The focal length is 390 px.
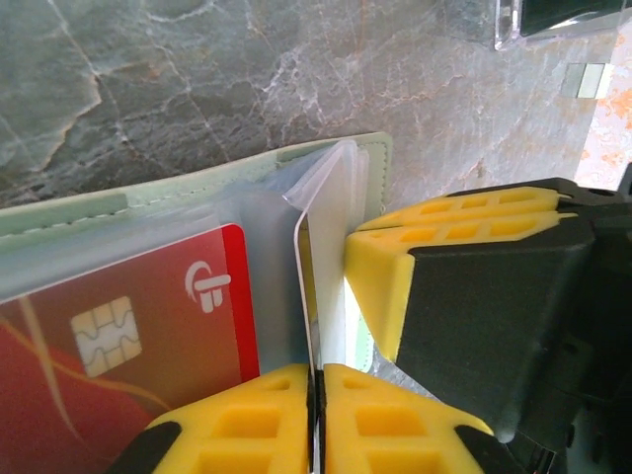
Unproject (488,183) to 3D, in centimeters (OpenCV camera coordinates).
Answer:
(11.1, -3.4, 24.3)

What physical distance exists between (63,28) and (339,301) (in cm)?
10.4

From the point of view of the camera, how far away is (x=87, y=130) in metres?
0.07

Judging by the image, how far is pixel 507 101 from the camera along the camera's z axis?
0.740ft

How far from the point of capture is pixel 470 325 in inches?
3.74

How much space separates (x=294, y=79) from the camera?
102 mm

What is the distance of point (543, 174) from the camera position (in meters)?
0.35

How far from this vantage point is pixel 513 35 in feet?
0.61

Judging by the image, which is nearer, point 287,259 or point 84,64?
point 84,64

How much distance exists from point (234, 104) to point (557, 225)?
8.0cm

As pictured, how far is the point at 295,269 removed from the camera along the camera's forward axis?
0.344 feet

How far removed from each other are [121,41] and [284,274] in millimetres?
63

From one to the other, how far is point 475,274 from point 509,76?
177 mm

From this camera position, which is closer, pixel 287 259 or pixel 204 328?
pixel 204 328

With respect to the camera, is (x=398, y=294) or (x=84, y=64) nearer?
(x=84, y=64)

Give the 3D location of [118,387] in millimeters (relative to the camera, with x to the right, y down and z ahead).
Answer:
(-35, 28, 71)

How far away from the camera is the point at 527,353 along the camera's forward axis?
0.09m

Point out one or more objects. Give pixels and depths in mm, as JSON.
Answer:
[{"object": "small white curled emblem", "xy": [205, 286], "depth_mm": 83}, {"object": "red card", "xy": [59, 395], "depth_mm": 64}]
